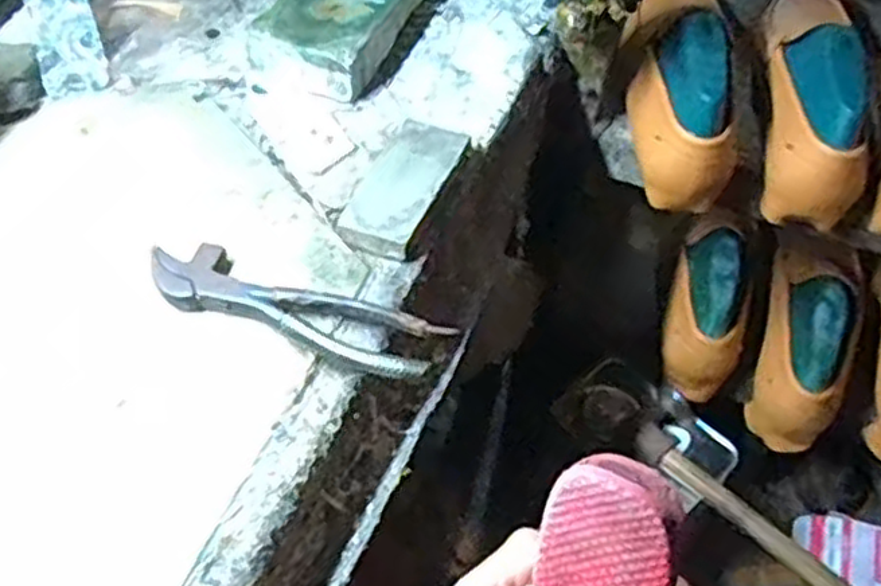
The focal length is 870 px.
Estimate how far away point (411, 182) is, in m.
0.554
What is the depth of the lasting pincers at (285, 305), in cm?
50.4
